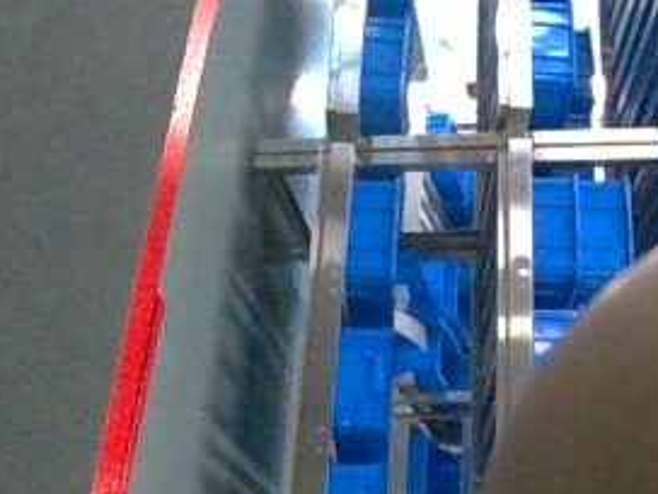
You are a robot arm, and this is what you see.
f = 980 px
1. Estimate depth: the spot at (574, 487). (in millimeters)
Around 81 millimeters
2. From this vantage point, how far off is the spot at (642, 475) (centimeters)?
Around 8 centimeters
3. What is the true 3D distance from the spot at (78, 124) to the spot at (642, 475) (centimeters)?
Around 34 centimeters
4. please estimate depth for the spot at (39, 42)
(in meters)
Around 0.37 meters
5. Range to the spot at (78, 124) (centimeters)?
Around 39 centimeters
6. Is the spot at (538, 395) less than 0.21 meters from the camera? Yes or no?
Yes
